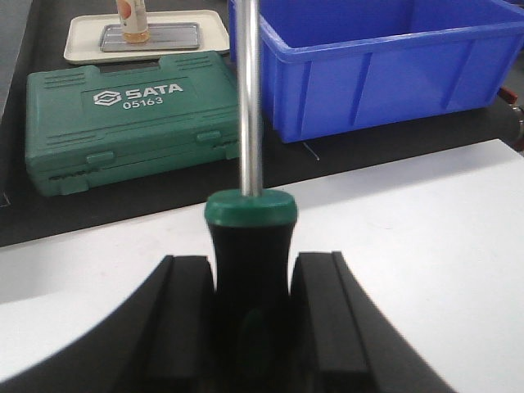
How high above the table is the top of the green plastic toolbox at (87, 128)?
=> 11.3cm
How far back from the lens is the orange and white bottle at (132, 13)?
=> 92.7cm
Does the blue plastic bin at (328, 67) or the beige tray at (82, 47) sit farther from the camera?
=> the beige tray
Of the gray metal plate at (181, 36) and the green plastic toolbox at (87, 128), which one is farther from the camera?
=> the gray metal plate
